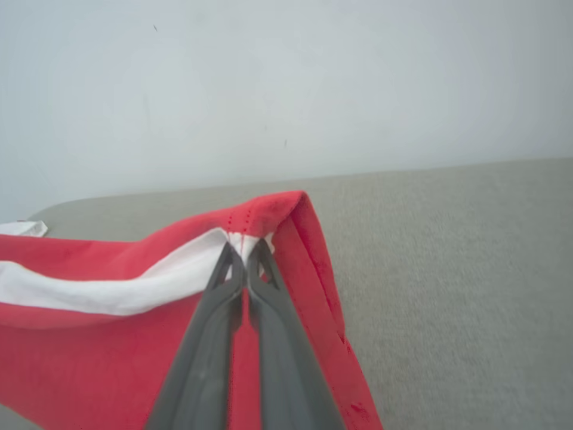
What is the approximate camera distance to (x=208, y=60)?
21.41 inches

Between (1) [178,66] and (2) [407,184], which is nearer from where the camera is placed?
(2) [407,184]

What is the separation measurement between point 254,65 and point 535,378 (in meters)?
0.557

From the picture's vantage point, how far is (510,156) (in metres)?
0.548

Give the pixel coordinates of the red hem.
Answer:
(245, 246)

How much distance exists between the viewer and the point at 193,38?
1.732 ft

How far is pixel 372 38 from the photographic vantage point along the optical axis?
1.608ft

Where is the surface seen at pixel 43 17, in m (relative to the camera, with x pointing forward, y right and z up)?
(0.542, -0.483, 0.397)

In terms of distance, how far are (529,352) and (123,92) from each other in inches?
29.36

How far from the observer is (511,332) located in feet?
0.781

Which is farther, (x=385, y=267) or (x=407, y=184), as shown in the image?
(x=407, y=184)

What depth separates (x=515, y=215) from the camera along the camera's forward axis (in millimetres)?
355

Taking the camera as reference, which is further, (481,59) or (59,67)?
(59,67)

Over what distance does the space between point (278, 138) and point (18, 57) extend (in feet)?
2.001

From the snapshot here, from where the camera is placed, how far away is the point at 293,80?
541 millimetres

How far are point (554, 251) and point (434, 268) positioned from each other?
11.6 centimetres

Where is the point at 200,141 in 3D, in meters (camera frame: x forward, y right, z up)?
(0.631, -0.186, 0.160)

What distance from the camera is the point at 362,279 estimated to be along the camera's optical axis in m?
0.304
